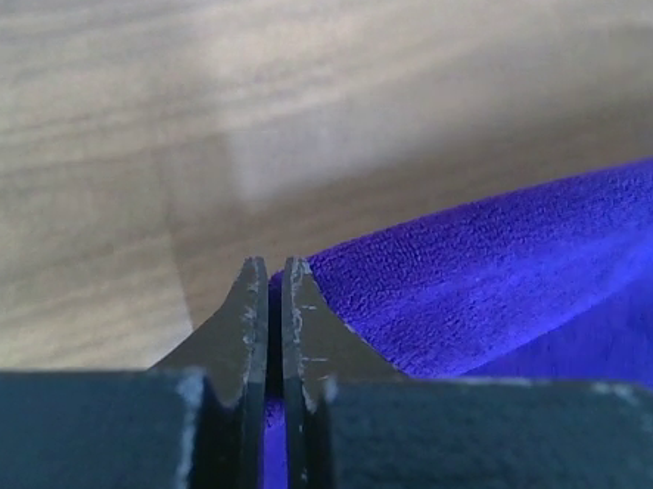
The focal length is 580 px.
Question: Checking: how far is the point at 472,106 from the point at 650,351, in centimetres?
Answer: 12.6 cm.

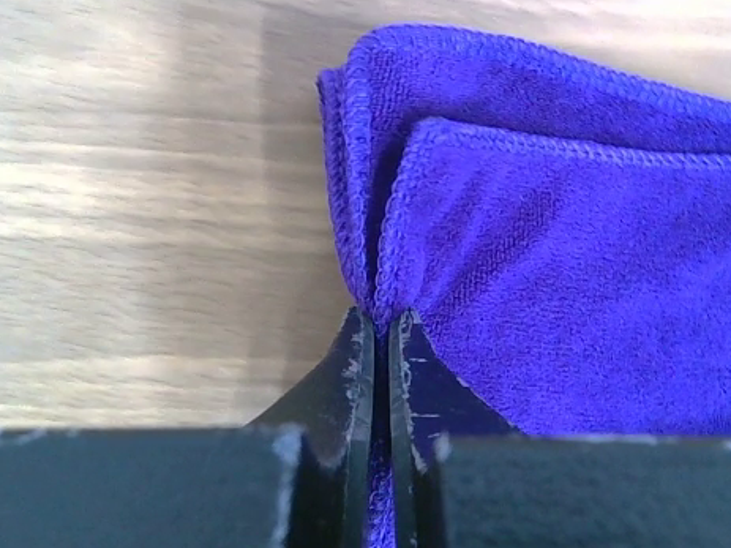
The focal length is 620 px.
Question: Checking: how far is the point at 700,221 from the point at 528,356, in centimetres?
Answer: 7.0 cm.

